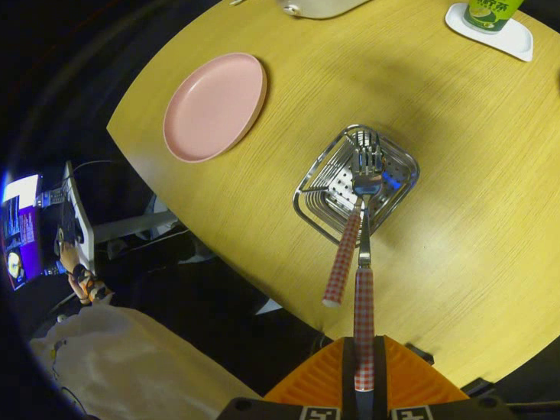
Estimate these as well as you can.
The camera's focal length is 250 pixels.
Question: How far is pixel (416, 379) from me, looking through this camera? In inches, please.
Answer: 2.6 inches

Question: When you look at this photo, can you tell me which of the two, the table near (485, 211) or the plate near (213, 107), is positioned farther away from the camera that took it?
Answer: the plate

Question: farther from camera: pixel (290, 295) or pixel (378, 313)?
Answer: pixel (290, 295)

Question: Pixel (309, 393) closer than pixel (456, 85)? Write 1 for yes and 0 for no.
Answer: 1

